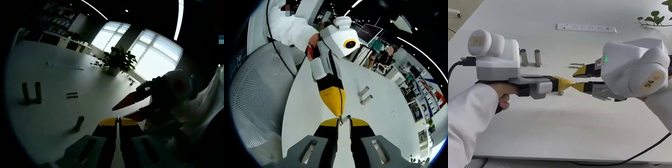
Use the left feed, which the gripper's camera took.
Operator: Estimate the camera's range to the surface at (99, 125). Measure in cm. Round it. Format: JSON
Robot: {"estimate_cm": 8}
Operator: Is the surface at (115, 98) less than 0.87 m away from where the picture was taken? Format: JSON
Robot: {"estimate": true}
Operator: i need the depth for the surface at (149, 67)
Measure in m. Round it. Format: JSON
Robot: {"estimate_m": 2.29}
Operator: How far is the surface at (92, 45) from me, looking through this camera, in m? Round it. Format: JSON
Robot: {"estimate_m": 3.56}
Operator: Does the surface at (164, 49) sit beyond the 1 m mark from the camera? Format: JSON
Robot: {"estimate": true}
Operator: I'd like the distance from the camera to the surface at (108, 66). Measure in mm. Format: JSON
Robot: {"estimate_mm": 1015}
